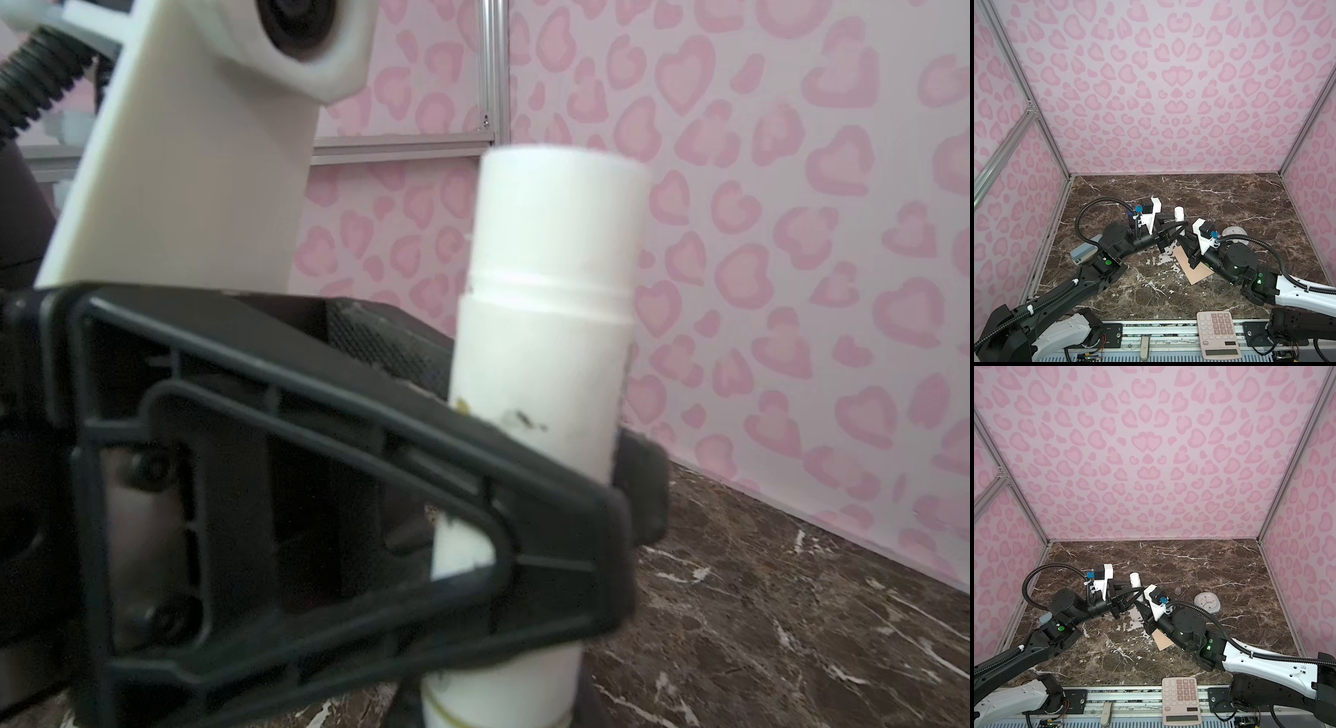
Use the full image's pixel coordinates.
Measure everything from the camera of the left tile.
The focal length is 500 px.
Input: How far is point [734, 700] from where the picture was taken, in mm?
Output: 392 mm
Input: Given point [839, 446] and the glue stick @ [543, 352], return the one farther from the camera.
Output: point [839, 446]
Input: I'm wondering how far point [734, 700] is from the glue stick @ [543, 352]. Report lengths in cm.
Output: 45.7 cm
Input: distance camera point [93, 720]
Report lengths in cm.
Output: 7.6 cm
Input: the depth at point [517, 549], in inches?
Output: 2.4 in
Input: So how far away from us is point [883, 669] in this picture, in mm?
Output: 409 mm
